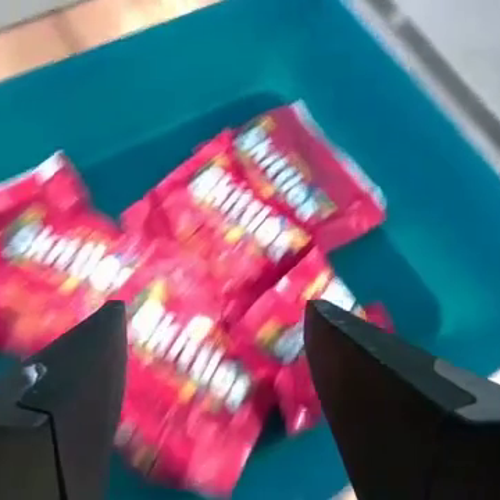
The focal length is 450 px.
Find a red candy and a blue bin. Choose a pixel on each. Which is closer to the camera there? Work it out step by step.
Red candy: pixel (303, 174), depth ≈ 23.6 cm
Blue bin: pixel (470, 271), depth ≈ 21.0 cm
Compare the depths: 21.0 < 23.6
Closer: blue bin
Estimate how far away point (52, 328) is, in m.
0.18
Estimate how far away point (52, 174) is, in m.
0.22
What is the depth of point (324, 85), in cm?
24.1
